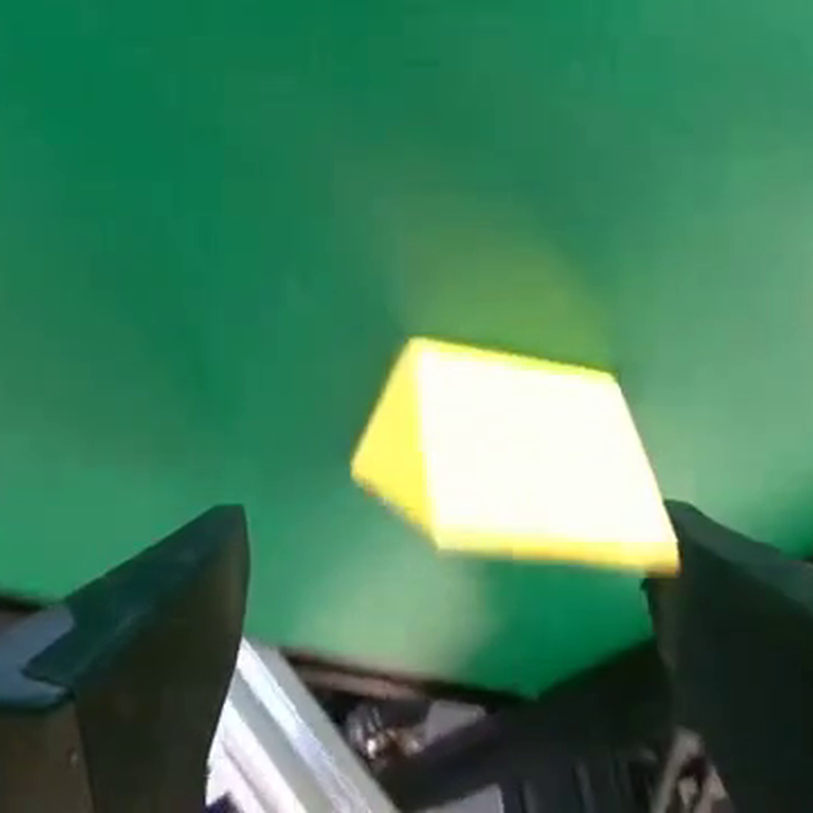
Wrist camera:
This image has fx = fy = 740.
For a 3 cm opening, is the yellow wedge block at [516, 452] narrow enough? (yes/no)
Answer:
No
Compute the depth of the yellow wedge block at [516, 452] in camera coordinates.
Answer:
Around 96 mm
